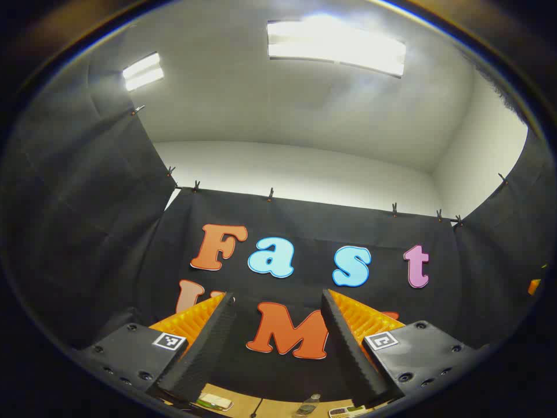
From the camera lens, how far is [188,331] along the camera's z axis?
71mm

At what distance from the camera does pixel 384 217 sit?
636 mm

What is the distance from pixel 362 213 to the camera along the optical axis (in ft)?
2.131

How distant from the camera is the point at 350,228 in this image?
24.83 inches
